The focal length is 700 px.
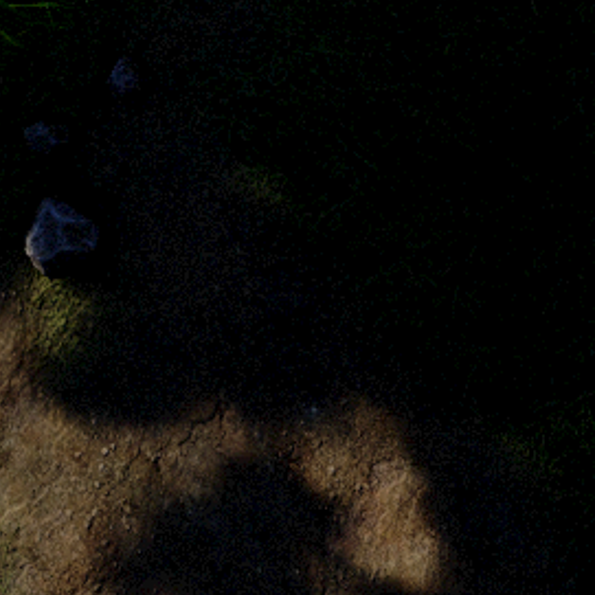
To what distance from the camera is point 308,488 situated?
269 cm

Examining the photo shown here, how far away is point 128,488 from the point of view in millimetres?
2902

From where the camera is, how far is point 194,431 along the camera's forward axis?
2.84 m

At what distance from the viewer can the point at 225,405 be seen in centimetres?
282

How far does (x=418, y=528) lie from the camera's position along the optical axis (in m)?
2.55

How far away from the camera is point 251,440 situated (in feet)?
9.11

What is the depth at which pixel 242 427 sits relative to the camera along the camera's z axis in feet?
9.15

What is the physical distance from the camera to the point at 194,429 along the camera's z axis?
2.85 m
